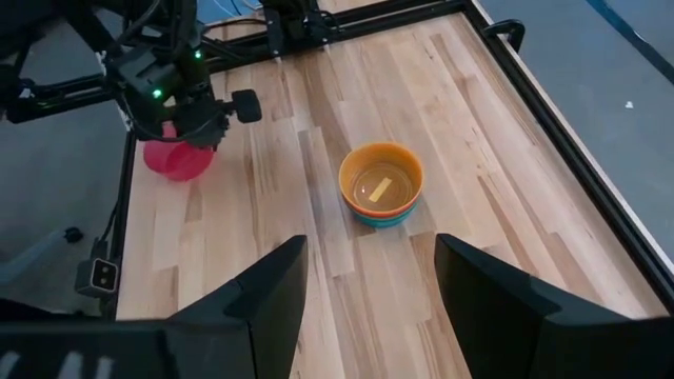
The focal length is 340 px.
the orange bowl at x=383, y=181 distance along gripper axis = 427 mm
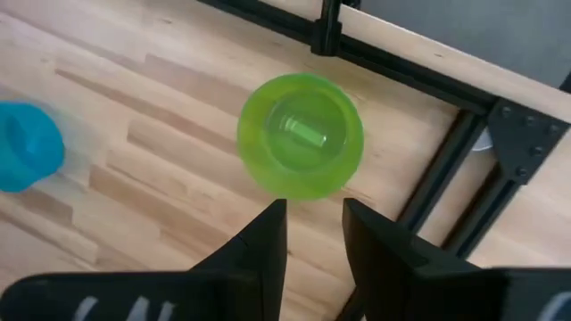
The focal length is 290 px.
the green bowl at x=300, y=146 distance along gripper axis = 209 mm
